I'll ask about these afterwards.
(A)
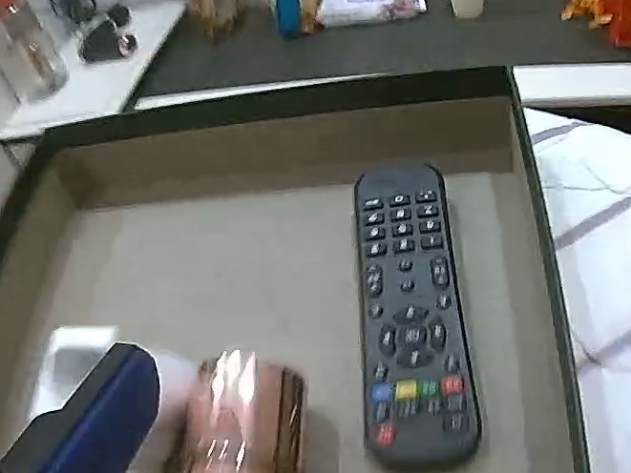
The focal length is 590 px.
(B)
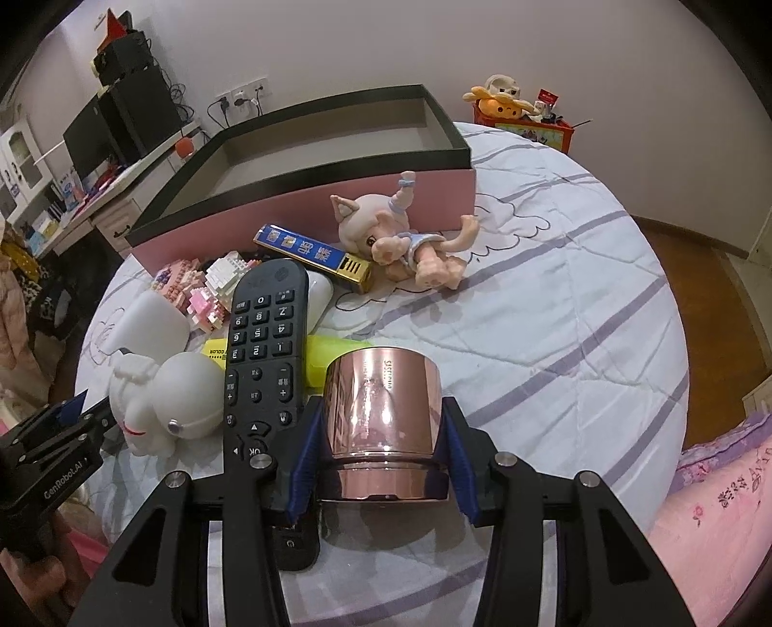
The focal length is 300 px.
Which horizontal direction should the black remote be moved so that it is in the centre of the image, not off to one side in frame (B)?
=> Right.
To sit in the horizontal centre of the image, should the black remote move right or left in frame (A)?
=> Left.
